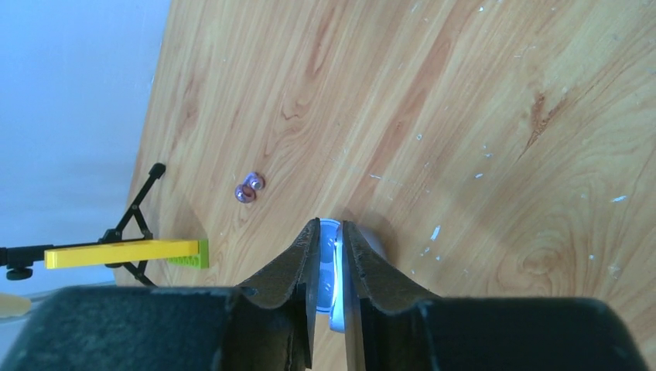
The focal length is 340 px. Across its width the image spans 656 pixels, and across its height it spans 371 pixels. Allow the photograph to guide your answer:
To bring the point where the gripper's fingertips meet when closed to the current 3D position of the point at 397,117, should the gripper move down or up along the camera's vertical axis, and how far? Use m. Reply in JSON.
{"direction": "up", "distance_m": 0.059}

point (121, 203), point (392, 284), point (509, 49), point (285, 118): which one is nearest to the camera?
point (392, 284)

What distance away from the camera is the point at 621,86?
127 mm

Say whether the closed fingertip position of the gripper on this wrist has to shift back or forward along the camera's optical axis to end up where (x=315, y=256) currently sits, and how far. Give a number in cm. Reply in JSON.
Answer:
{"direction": "back", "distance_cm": 4.2}

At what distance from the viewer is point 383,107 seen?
0.676 feet

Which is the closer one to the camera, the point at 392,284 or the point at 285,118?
the point at 392,284

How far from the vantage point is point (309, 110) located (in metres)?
0.254

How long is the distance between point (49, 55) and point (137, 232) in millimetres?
259

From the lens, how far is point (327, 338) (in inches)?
9.35

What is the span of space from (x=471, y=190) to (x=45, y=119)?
565 mm

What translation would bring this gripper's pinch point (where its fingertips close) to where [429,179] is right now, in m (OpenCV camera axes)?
(0.054, -0.022, 0.034)

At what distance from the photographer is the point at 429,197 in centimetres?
18.3

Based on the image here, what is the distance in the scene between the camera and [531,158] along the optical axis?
14.8 centimetres

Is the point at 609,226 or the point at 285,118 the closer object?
the point at 609,226

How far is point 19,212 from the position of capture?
20.24 inches

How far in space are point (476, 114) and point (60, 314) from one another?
172 millimetres

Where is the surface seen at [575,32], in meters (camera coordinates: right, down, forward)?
(0.100, -0.065, 0.137)

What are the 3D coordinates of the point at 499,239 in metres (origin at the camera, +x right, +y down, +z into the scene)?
(0.078, 0.024, 0.157)

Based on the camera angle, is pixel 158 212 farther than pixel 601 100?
Yes

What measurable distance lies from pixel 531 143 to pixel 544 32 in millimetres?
49

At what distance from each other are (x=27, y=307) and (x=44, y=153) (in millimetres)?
222

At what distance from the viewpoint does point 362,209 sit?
21.6cm

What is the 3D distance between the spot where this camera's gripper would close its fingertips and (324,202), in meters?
0.092

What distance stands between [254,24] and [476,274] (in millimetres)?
285

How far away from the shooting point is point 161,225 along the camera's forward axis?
475 millimetres

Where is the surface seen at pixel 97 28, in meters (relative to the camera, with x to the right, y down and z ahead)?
(-0.312, -0.212, 0.437)

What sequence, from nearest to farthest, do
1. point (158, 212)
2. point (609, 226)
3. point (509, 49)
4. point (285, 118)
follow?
point (609, 226) < point (509, 49) < point (285, 118) < point (158, 212)
